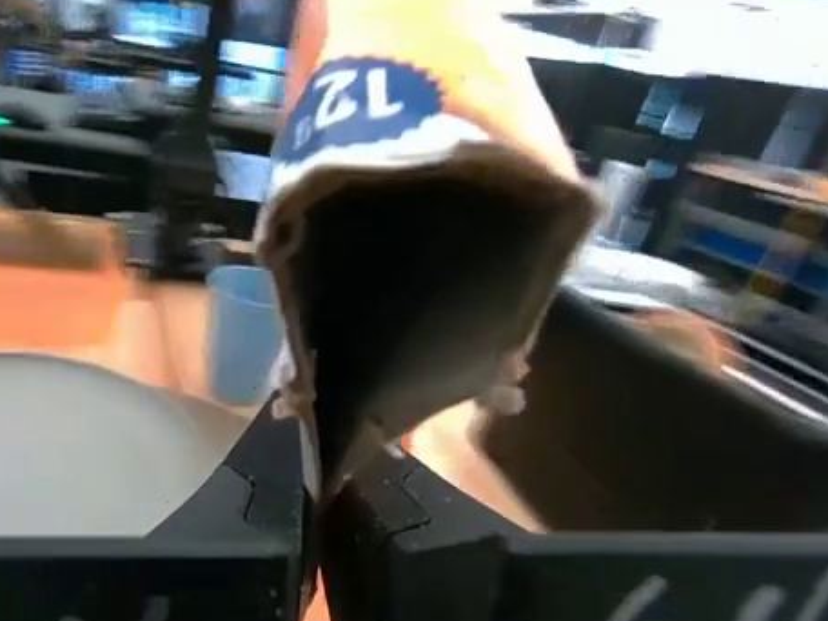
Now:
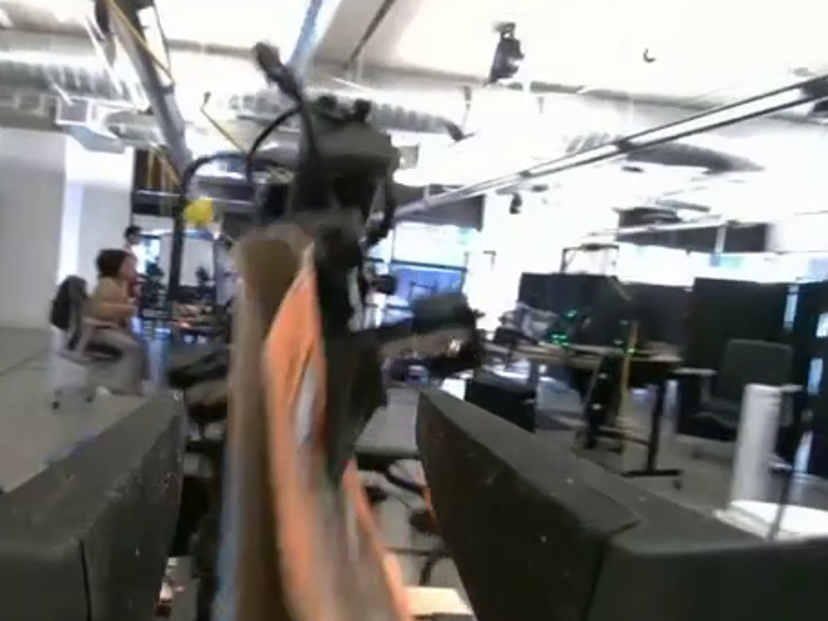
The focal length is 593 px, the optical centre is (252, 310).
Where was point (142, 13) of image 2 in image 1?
out of view
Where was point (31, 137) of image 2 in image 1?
out of view
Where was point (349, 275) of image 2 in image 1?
moved
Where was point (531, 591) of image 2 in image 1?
on the gripper
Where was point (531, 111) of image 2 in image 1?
out of view
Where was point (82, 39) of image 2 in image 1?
out of view
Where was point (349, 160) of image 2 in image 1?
moved
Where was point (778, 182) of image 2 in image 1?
out of view
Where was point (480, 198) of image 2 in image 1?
out of view
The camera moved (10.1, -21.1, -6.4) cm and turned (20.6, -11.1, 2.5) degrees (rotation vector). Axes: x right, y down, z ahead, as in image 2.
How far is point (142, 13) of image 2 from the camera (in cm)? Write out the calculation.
Same point in image 1: out of view, so can't triangulate
Depth by eye ≈ 248.6 cm
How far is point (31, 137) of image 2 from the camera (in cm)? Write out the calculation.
Same point in image 1: out of view, so can't triangulate
Depth by eye ≈ 525.1 cm
